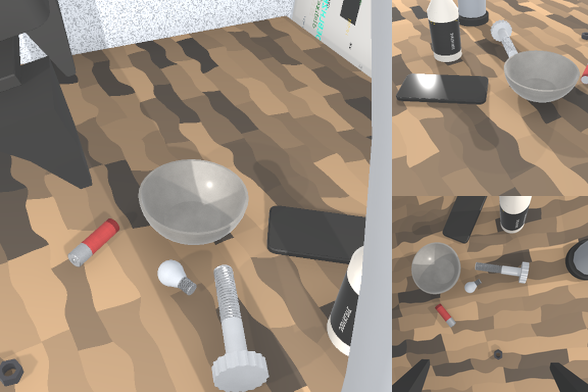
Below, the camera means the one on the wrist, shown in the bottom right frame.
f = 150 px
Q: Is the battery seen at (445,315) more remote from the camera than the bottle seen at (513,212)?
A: yes
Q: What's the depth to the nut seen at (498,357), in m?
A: 0.36 m
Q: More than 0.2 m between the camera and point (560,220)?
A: yes
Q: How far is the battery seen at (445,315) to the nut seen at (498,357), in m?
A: 0.16 m
